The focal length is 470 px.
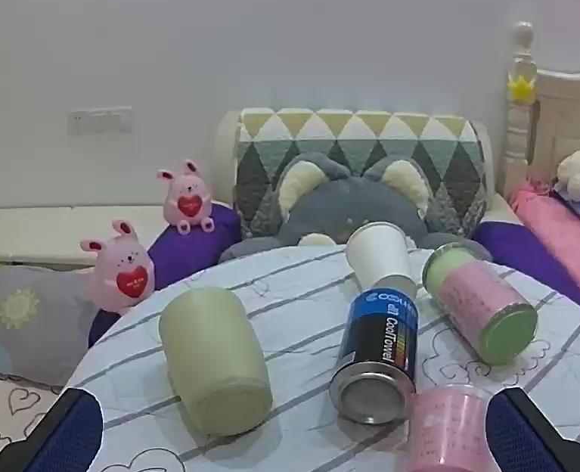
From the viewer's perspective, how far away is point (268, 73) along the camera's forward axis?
1.299 metres

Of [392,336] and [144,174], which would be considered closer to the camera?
[392,336]

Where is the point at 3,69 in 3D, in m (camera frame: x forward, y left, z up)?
(1.351, 1.009, 0.602)

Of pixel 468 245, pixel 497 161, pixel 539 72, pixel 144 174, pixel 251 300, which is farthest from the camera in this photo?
pixel 144 174

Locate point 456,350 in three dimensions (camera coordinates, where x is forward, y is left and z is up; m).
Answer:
(0.415, -0.158, -0.108)

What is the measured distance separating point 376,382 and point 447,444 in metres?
0.077

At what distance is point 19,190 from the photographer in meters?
1.545

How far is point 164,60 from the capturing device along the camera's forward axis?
51.60 inches

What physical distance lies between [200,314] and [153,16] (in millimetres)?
1201

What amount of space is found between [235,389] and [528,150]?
1.282 meters

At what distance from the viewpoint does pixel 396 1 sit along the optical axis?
45.88 inches

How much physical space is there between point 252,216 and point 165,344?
86.3 cm

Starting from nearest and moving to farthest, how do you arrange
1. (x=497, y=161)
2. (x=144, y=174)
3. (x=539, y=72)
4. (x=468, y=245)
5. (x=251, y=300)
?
(x=251, y=300)
(x=468, y=245)
(x=539, y=72)
(x=497, y=161)
(x=144, y=174)

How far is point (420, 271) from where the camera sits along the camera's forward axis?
55.9 centimetres

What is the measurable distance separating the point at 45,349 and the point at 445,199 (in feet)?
3.411

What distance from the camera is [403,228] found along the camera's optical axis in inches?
41.60

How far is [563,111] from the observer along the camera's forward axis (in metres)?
1.198

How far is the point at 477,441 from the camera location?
0.251m

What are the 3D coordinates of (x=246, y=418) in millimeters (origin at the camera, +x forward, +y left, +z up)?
(319, 32, -132)

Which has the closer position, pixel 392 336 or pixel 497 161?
pixel 392 336

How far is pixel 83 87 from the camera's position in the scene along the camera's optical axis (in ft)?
4.484

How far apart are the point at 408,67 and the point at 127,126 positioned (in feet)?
2.900

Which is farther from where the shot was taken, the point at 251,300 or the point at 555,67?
the point at 555,67
